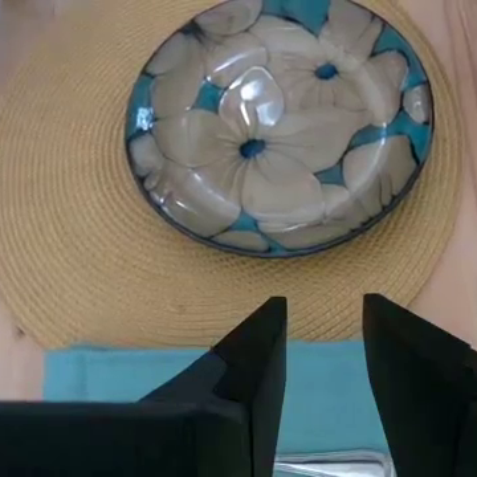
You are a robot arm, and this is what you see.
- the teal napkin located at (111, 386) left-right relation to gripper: Left.
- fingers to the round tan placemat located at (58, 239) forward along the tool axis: 0.195 m.
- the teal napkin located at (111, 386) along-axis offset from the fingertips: 0.119 m.
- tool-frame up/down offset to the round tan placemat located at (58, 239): Down by 0.047 m.
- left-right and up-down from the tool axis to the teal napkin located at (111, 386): Left by 0.117 m, down by 0.116 m.
